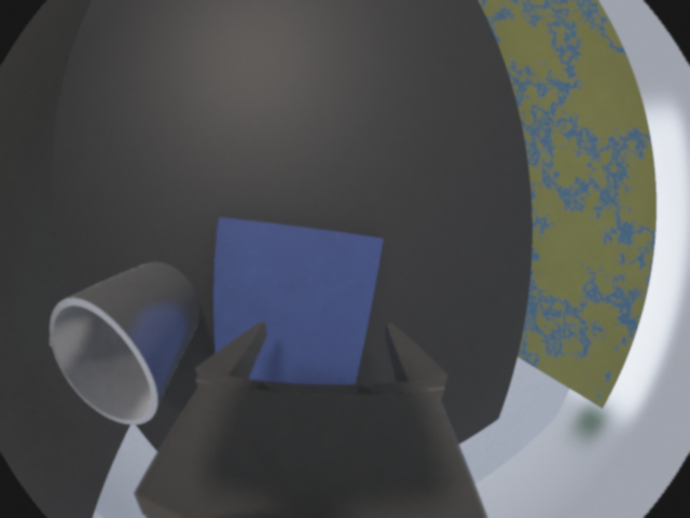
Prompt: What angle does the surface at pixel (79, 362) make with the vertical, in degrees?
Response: 1

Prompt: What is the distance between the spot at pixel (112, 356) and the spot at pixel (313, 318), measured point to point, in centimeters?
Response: 16

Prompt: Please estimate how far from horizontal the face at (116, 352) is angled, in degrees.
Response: 89

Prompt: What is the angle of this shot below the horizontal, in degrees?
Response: 71

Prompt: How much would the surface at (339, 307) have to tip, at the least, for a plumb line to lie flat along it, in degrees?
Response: 90

